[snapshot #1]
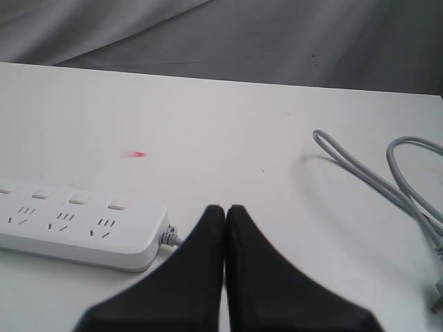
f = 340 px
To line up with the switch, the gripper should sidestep left.
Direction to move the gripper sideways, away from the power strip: right.
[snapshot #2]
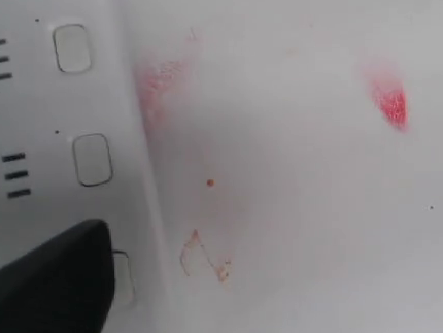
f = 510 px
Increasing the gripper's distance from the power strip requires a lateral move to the right.
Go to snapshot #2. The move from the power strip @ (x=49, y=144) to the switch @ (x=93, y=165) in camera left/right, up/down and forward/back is 1.5 cm right, 0.7 cm down and 0.1 cm forward.
